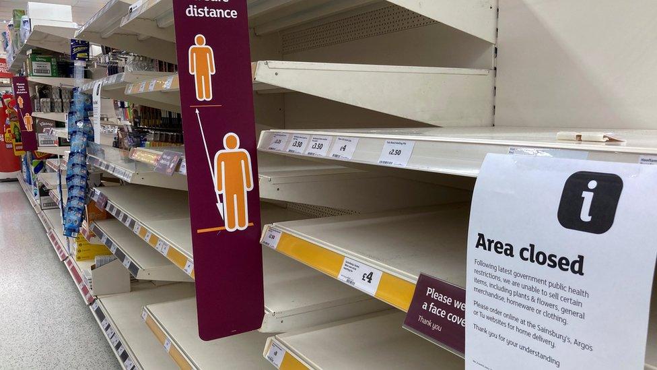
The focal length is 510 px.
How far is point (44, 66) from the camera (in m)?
4.949
